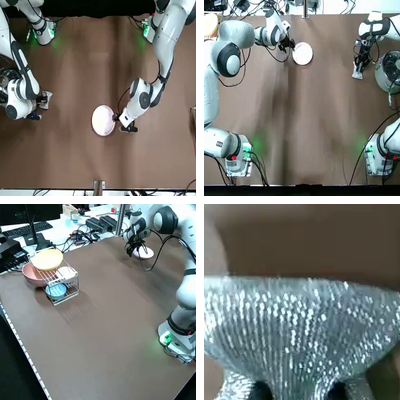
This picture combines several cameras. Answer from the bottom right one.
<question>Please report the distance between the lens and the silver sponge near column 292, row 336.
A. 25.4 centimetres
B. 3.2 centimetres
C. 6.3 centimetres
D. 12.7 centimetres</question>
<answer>D</answer>
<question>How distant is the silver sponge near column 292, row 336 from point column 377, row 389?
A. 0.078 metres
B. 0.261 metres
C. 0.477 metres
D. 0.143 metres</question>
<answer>A</answer>
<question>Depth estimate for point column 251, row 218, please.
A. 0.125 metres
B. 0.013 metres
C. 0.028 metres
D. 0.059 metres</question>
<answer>A</answer>
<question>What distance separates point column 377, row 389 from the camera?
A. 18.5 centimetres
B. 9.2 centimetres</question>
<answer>A</answer>
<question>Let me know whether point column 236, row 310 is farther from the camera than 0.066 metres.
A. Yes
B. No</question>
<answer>A</answer>
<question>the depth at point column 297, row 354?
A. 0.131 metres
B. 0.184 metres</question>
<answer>A</answer>
